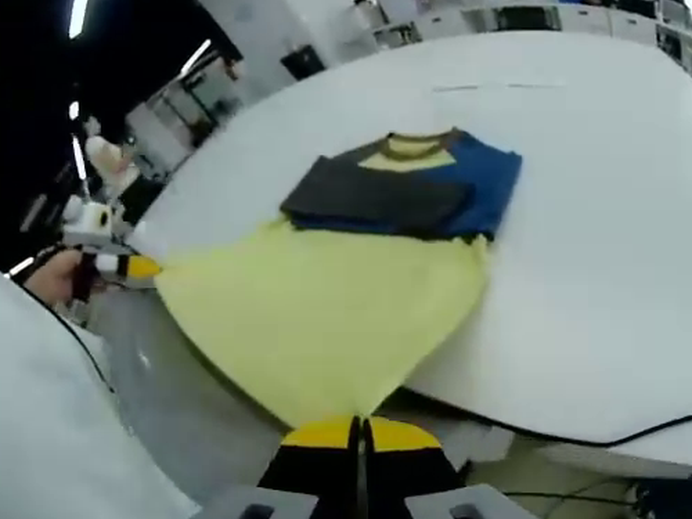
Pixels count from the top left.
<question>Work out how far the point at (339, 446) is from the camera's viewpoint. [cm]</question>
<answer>8.2 centimeters</answer>
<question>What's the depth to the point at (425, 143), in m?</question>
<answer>0.400 meters</answer>
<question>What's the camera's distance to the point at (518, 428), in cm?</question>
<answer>15.6 centimeters</answer>
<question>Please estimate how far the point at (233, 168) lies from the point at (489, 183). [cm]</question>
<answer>82.1 centimeters</answer>
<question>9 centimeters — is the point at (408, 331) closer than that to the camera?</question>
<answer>no</answer>
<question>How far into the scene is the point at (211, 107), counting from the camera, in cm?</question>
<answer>469.3 centimeters</answer>
